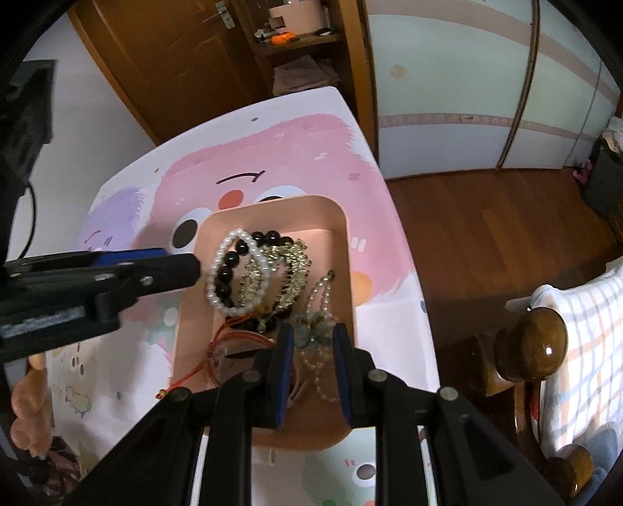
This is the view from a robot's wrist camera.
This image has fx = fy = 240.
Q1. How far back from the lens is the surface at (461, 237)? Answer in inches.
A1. Estimated at 34.3 inches.

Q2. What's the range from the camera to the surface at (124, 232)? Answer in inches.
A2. That's 11.9 inches.

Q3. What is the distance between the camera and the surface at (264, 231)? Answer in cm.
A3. 21.8 centimetres from the camera.

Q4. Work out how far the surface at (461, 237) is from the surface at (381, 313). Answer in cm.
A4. About 92.5 centimetres, straight-line.

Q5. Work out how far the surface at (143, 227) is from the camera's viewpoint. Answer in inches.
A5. Roughly 11.5 inches.

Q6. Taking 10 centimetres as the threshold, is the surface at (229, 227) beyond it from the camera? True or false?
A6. True.

